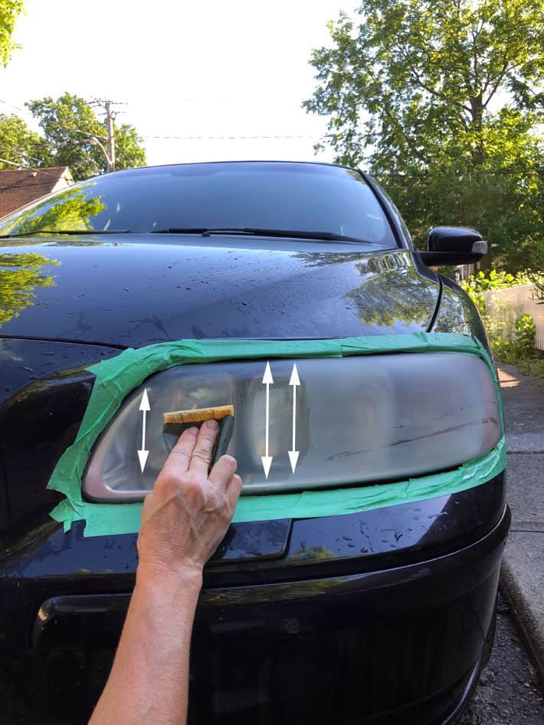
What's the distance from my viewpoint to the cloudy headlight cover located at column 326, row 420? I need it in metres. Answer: 1.121
